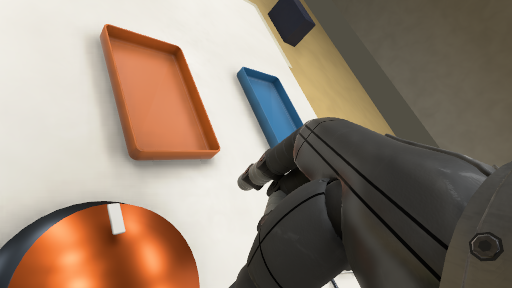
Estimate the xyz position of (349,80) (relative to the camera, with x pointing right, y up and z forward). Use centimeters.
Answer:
(145.9, 99.1, 445.9)

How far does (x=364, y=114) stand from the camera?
12.962 ft

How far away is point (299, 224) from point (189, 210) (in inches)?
12.24

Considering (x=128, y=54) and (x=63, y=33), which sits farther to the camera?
(x=128, y=54)

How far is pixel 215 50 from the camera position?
2.090 ft

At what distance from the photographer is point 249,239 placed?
402mm

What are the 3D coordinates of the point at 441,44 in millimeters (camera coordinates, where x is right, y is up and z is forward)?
(4208, 2257, 6481)

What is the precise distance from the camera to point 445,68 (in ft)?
21.058

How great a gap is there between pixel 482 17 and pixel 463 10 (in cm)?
41.1

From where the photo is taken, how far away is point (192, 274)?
0.863ft

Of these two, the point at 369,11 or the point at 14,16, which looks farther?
the point at 369,11

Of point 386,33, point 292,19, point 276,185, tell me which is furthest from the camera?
point 386,33

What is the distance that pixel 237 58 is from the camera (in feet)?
2.248

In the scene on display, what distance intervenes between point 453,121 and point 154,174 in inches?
293.48

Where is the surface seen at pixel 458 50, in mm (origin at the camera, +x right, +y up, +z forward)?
(4439, 2049, 6263)

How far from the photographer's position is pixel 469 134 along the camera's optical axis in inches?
240.05

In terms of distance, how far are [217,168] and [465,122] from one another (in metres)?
7.330

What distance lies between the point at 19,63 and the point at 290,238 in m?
0.391

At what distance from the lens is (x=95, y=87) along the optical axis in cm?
37.5

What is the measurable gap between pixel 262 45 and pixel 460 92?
7.026 m

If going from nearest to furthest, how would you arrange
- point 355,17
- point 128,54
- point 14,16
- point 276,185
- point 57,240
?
point 276,185 → point 57,240 → point 14,16 → point 128,54 → point 355,17

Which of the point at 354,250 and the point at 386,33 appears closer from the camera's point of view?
the point at 354,250

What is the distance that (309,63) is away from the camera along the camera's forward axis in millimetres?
3602
